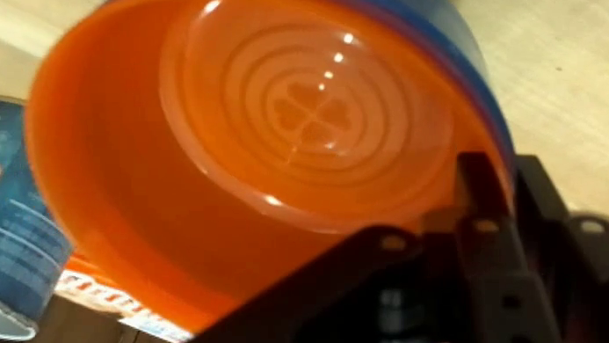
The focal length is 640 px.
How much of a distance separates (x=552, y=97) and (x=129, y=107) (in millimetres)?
140

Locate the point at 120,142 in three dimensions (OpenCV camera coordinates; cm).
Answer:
(-5.2, -0.9, 19.2)

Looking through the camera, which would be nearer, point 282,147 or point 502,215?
point 502,215

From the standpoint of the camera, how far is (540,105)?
0.22 meters

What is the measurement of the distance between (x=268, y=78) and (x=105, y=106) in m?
0.04

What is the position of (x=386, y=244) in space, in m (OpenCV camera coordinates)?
(0.015, 0.013, 0.117)

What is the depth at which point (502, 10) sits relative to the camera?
19.2 cm

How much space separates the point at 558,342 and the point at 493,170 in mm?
70

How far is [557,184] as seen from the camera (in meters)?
0.26

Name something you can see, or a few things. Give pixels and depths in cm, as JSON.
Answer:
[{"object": "orange bowl", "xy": [246, 164], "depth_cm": 21.2}]

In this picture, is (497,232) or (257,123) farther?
(257,123)

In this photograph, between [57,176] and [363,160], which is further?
[363,160]

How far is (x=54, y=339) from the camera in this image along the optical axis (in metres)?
2.52

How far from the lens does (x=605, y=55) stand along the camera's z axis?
0.642ft

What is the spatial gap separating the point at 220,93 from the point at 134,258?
5.4 cm

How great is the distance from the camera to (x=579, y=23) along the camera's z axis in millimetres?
188

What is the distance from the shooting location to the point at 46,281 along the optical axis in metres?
0.30

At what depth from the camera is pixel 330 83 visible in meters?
0.19
